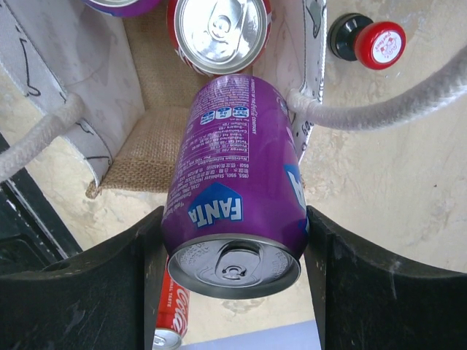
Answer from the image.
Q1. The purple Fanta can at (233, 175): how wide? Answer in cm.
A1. Around 5.9 cm

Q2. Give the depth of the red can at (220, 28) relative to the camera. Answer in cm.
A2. Around 16.4 cm

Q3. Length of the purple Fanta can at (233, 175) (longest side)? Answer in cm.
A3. Around 11.7 cm

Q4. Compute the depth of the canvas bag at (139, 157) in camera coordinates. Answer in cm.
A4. Around 18.3 cm

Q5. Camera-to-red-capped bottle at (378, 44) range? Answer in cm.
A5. Around 21.7 cm

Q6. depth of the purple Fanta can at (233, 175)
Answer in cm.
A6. Around 11.3 cm

